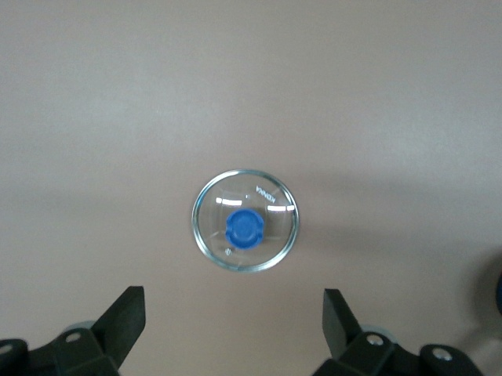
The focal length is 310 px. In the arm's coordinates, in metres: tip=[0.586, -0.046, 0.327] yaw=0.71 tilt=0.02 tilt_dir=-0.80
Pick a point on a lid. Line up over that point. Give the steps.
Lid: at (245, 215)
Spot straight below the gripper: (246, 213)
Error right in the image ≈ -0.002 m
Error up in the image ≈ -0.002 m
Image right, in the arm's axes = (cos(yaw), sin(yaw)) = (cos(0.71), sin(0.71)) = (0.758, 0.652)
Image up, in the arm's axes = (-sin(yaw), cos(yaw)) = (-0.652, 0.758)
Move = error right × image right + error up × image up = -0.002 × (0.758, 0.652) + (-0.002) × (-0.652, 0.758) = (0.000, -0.003) m
Goal = tip + move = (0.586, -0.046) + (0.000, -0.003) = (0.586, -0.049) m
Length of the move = √(0.000² + (-0.003)²) = 0.003 m
Lined up already (within 0.02 m)? 0.003 < 0.02, so yes
